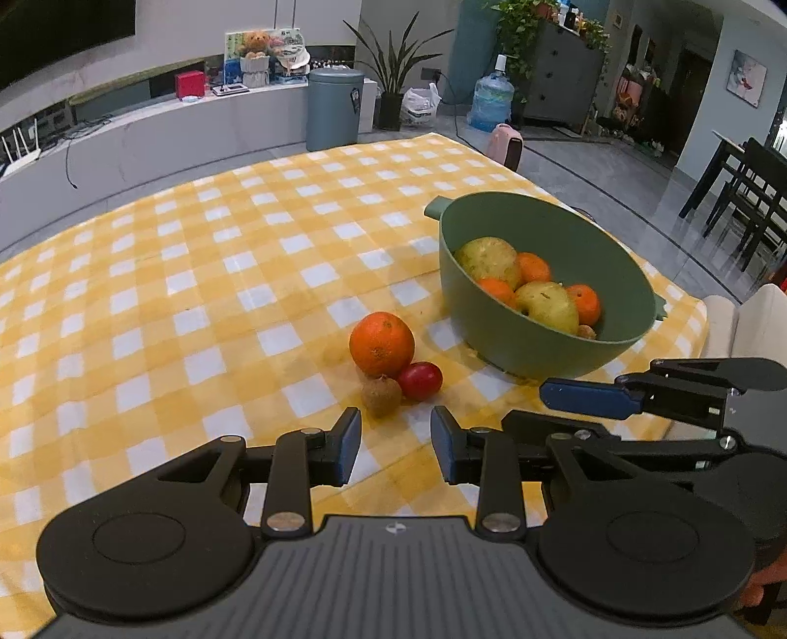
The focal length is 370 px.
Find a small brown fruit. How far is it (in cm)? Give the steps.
Pixel: (381, 393)
Edge pixels: (364, 404), (400, 386)
Apparent size = sqrt((400 - 364)**2 + (404 - 386)**2) = 40 px
Actual size ~ 2.6 cm
Distance = focal length * actual size / apparent size = 370 * 2.6 / 40 = 24.1 cm
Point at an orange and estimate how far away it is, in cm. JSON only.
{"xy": [589, 304], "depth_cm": 30.5}
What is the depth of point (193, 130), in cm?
124.3
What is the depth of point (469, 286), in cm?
23.4
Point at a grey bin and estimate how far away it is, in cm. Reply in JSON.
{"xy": [334, 89], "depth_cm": 131.5}
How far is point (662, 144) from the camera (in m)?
3.959
